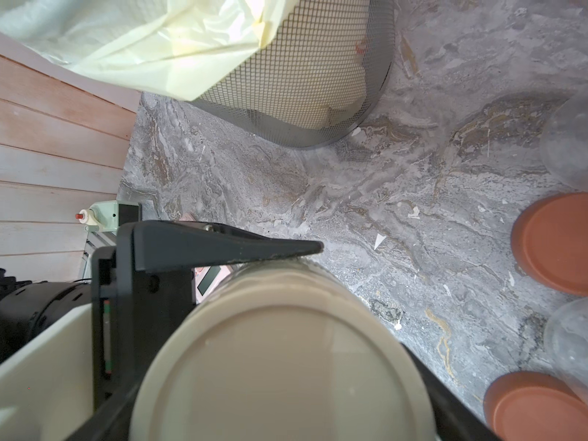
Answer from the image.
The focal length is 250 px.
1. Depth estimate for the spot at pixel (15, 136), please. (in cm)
Maybe 43.3 cm.
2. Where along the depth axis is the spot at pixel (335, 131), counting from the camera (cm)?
It's roughly 30.4 cm from the lens.
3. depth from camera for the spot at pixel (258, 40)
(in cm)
Looks like 9.8 cm.
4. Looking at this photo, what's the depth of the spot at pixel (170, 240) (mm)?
It's 104 mm away.
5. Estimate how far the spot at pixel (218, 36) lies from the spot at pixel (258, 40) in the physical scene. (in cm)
Estimated: 2.5 cm.
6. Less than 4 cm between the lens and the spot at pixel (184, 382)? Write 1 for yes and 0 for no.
0
